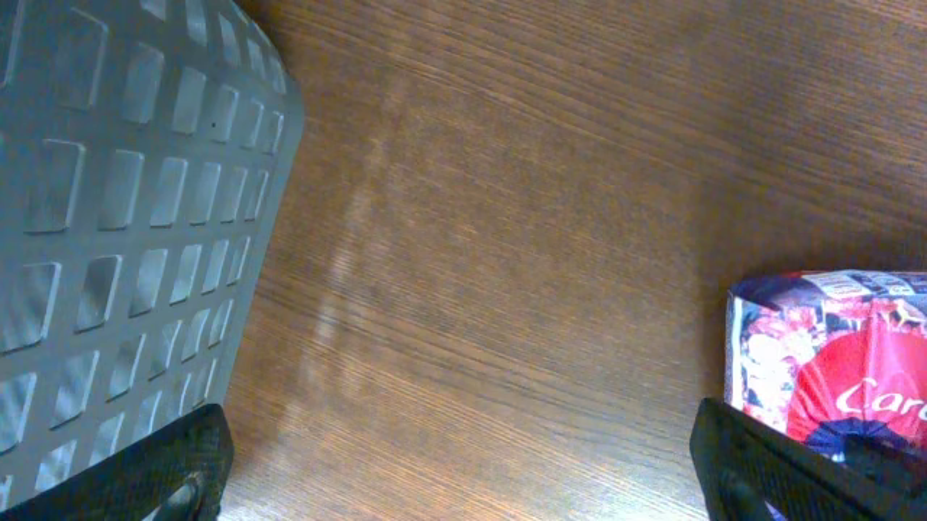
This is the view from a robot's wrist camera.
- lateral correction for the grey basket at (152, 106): left
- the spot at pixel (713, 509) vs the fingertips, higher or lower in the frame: lower
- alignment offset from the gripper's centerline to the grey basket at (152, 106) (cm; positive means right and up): (-10.5, 5.0)
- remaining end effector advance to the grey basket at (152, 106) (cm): 9.4
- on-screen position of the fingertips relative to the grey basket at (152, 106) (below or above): below
